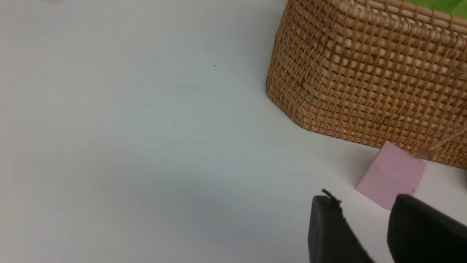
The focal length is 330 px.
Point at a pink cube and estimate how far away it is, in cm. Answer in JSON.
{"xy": [391, 178], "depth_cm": 24.9}
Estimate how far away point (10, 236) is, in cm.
19.4
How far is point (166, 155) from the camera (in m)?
0.260
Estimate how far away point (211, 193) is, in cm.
24.3
